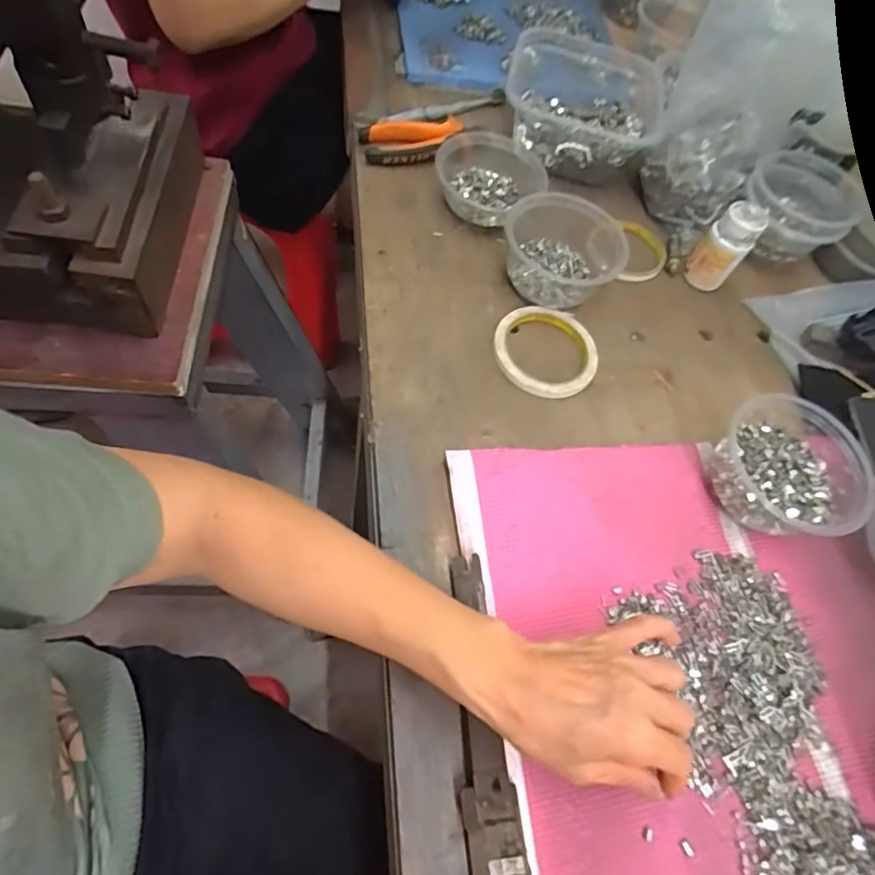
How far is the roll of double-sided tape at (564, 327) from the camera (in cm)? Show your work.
Endpoints: (494, 352), (598, 352)
Real size ≈ 9.6 cm
Apparent size = 598 − 494 = 104 px
Focal length ≈ 560 px
Depth = focal length × real size ÷ apparent size = 560 × 9.6 ÷ 104 = 51.7 cm
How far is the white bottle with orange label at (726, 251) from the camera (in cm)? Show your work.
Endpoints: (758, 206), (689, 285)
Real size ≈ 10.8 cm
Apparent size = √((758 − 689)² + (285 − 206)²) = 105 px
Depth = focal length × real size ÷ apparent size = 560 × 10.8 ÷ 105 = 57.6 cm
